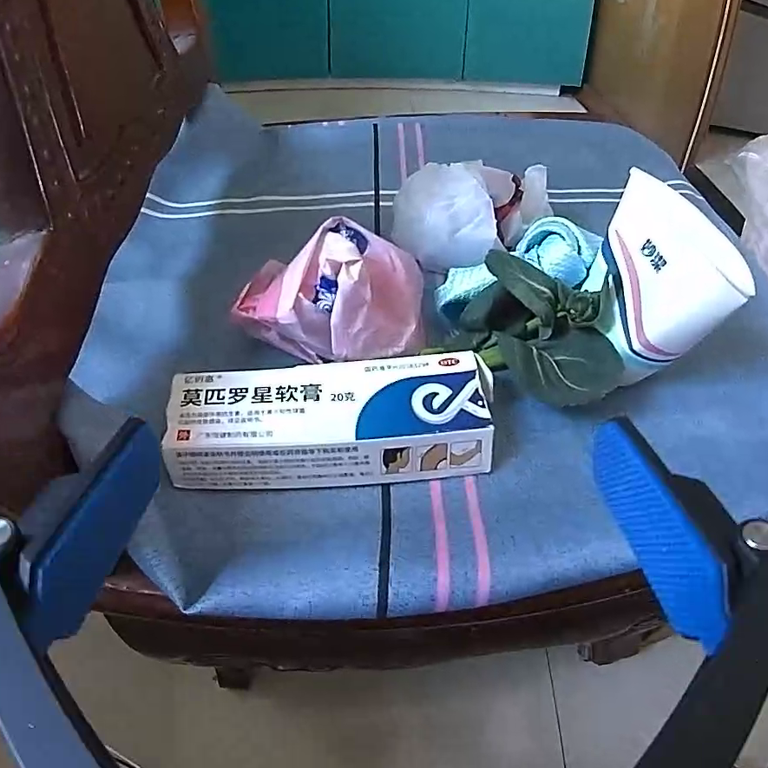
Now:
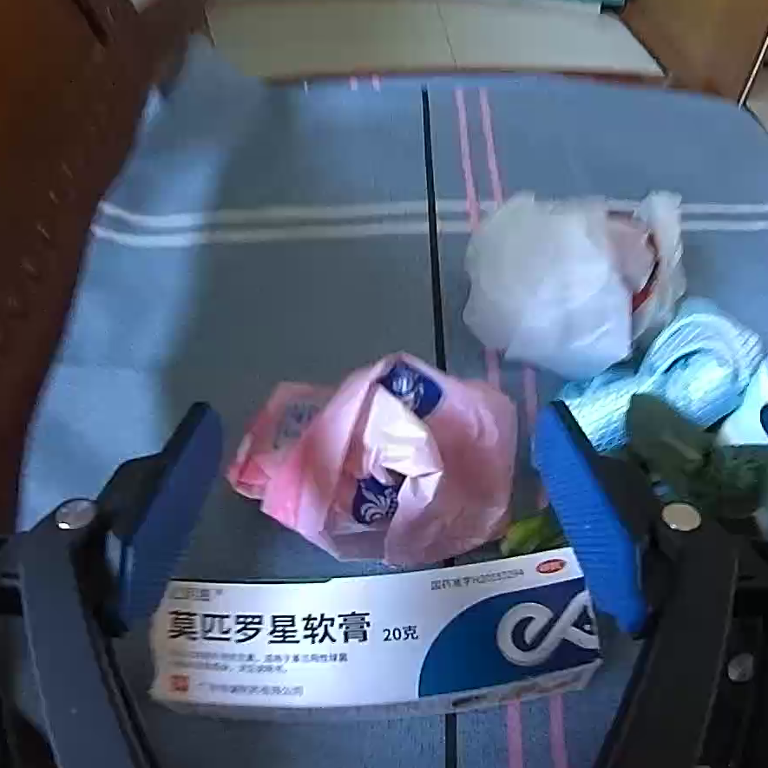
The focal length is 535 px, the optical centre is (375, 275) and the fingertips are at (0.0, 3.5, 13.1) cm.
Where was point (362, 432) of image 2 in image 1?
[317, 257]
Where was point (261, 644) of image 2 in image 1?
[245, 404]
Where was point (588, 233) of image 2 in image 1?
[466, 170]
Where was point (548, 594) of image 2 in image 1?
[448, 379]
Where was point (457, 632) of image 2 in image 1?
[383, 397]
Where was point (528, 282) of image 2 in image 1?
[427, 199]
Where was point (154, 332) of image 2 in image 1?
[180, 262]
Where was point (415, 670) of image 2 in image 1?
[352, 420]
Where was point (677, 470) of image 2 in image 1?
[530, 296]
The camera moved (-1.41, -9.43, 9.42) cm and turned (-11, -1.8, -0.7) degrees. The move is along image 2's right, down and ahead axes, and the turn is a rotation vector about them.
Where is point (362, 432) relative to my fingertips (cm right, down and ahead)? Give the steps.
Same point in image 1: (317, 257)
Lens distortion: small
Corrected for the turn = (317, 257) rotated by (11, 1.8, 0.7) degrees = (334, 152)
Parallax in y = 152 - 432 = -280 px
Pixels from centre = 152 - 275 = -123 px
Depth = (focal length * move down - pixels from centre * move ahead) / parallax = (535 * (-9.43) - (-123) * 9.42) / (-280) = (-5045.05 - (-1158.66)) / (-280) = -3886.39 / (-280) = 13.9 cm
Right of the camera = (x - centre x) * depth / focal length = (362 - 375) * 13.9 / 535 = -0.3 cm
Down from the camera = (y - centre y) * depth / focal length = (432 - 275) * 13.9 / 535 = 4.1 cm
Offset = (right, down, depth) - fingertips = (-0.3, 4.1, 13.9) - (0.0, 3.5, 13.1) = (-0.3, 0.6, 0.8) cm
If I closed now, would that point be between the fingertips? maybe
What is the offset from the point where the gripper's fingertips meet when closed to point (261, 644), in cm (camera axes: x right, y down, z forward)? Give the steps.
Same point in image 1: (245, 404)
Lens distortion: too large to triangulate
Depth: about 12.4 cm
Right of the camera: about -3.2 cm
Down from the camera: about 10.6 cm
Offset = (right, down, depth) - fingertips = (-3.2, 10.6, 12.4) - (0.0, 3.5, 13.1) = (-3.2, 7.1, -0.7) cm
If I closed now, would that point be between the fingertips? no
